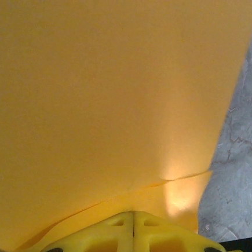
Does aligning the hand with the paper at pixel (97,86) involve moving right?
No.

